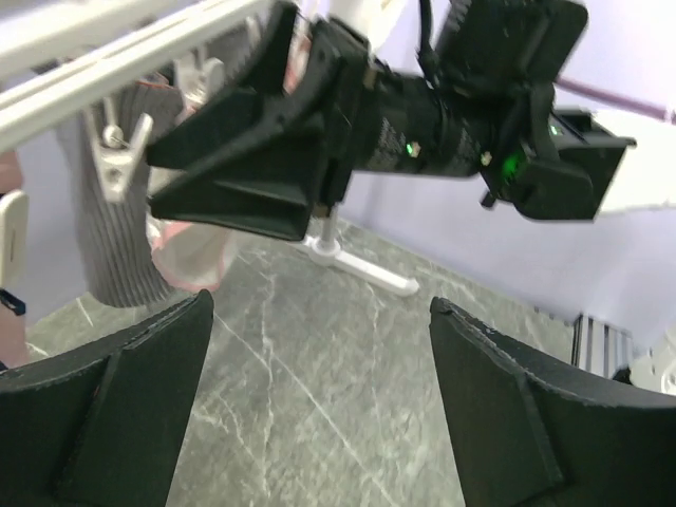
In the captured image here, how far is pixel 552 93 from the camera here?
23.9 centimetres

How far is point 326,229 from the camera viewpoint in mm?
765

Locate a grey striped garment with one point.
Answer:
(116, 244)

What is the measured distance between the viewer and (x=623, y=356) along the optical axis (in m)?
0.730

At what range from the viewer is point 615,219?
0.694m

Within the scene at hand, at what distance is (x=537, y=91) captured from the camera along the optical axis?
23.5 cm

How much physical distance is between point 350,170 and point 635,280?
73.0 cm

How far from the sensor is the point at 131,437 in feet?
0.305

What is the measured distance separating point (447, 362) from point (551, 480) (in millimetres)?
61

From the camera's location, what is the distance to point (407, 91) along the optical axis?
0.229 m

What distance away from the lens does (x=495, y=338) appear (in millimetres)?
103

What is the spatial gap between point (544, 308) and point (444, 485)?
18.78 inches

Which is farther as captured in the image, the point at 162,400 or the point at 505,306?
the point at 505,306

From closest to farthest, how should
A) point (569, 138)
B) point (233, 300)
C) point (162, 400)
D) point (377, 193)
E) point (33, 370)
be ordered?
point (33, 370) < point (162, 400) < point (569, 138) < point (233, 300) < point (377, 193)

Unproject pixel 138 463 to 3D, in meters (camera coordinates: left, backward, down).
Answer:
(0.047, -0.096, 0.049)

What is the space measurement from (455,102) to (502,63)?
3.1 cm

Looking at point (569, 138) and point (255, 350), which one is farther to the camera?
point (255, 350)

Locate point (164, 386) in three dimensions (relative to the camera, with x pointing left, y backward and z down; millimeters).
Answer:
(46, -110, 35)
